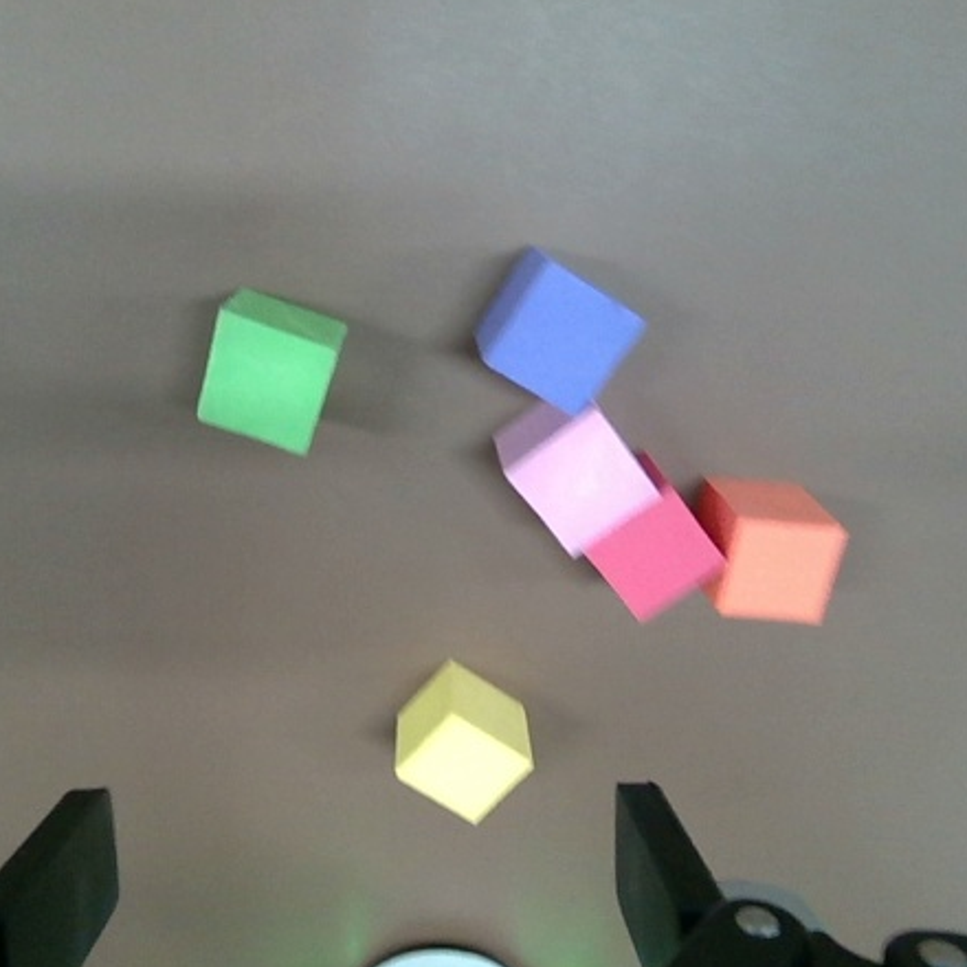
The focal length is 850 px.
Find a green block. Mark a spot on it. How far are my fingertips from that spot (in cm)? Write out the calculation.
Where the fingertips would meet: at (366, 798), depth ≈ 16.4 cm
Green block: at (273, 359), depth ≈ 42.5 cm
Ahead = object depth - fingertip depth = 42.5 - 16.4 = 26.1 cm
Right of the fingertips ≈ -6.4 cm
Down from the fingertips ≈ -12.5 cm
Straight-line distance = sqrt(ahead^2 + right^2 + down^2) = sqrt(26.1^2 + (-6.4)^2 + (-12.5)^2) = 29.6 cm
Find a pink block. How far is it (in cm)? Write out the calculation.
Location: (572, 464)
Opposite edges: (529, 411), (614, 526)
Apparent span = sqrt((614 - 529)^2 + (526 - 411)^2) = 143 px
Real span ≈ 8.2 cm
Distance = focal length * real span / apparent span = 850 * 8.2 / 143 = 48.7 cm
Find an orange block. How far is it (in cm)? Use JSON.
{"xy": [776, 535], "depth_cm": 46.5}
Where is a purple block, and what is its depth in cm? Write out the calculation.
Location: (552, 332)
Opposite edges: (521, 385), (588, 284)
Apparent span = sqrt((588 - 521)^2 + (385 - 284)^2) = 121 px
Real span ≈ 5.9 cm
Distance = focal length * real span / apparent span = 850 * 5.9 / 121 = 41.4 cm
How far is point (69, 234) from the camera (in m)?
0.458
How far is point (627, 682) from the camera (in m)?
0.575
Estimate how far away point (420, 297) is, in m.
0.473
